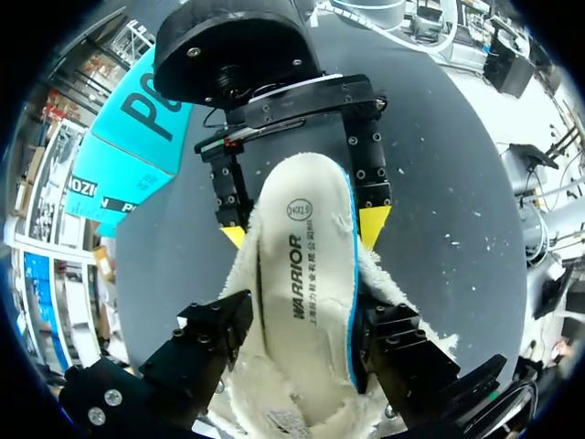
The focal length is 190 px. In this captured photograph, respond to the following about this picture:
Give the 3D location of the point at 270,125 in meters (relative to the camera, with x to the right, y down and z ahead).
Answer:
(-0.016, -0.055, 0.098)

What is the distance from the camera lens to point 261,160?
0.601 feet

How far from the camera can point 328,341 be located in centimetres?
8.9

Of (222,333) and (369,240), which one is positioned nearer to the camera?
(222,333)

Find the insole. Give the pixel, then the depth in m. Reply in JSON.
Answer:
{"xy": [302, 275], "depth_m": 0.106}

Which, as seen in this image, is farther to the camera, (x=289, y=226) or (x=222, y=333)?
(x=289, y=226)

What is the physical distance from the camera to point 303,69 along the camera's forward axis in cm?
7.9

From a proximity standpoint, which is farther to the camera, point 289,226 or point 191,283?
point 191,283

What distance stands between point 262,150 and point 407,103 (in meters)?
0.17

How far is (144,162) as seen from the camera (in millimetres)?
179

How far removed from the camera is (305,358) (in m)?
0.09

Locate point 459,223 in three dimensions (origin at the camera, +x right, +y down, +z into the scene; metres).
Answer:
(0.137, -0.001, 0.122)

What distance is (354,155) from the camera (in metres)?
0.10

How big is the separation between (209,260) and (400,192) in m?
0.19

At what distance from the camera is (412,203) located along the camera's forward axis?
13.8cm

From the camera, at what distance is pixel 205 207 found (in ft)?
0.63

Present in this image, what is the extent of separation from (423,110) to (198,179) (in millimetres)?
269
